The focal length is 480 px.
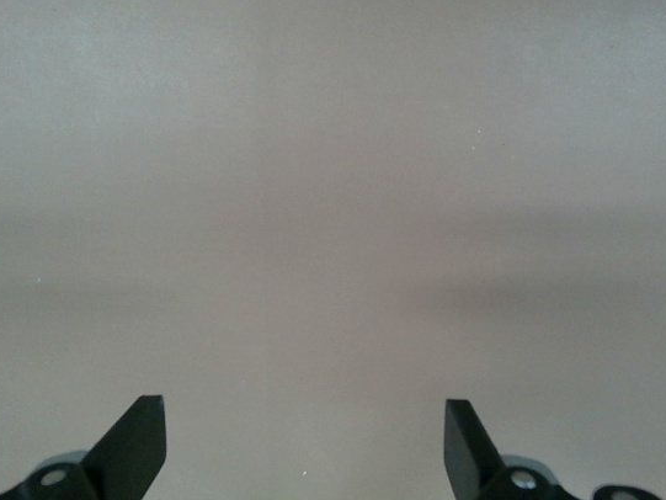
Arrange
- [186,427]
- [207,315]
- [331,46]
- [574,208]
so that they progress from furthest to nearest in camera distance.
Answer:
[186,427], [207,315], [574,208], [331,46]

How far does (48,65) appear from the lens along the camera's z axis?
1.698ft

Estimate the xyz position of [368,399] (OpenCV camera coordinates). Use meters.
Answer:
(0.046, 0.191, 0.613)

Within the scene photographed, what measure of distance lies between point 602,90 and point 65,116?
0.597 meters

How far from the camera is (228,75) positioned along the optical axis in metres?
0.516

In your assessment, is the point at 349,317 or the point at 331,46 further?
the point at 349,317

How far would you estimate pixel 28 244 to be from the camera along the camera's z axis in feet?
1.872

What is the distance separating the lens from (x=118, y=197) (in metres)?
0.554

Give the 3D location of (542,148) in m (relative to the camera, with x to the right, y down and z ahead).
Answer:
(0.236, -0.114, 0.527)

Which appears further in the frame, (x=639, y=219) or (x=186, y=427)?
(x=186, y=427)

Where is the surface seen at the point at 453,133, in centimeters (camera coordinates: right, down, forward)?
(13.5, -13.0, 52.6)

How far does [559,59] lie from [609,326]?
1.066 ft

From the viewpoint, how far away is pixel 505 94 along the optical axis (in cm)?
51.4

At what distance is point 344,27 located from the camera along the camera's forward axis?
1.641ft

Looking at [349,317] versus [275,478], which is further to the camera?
[275,478]

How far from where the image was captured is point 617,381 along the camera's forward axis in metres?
0.598

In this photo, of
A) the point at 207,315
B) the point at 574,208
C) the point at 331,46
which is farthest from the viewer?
the point at 207,315

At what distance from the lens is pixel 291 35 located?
50.4 cm

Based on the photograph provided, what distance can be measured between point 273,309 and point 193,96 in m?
0.263

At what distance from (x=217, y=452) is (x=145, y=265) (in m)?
0.268

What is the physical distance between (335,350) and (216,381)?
158 mm

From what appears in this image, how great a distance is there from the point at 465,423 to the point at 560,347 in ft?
1.726

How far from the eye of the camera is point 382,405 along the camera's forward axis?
61.5 centimetres
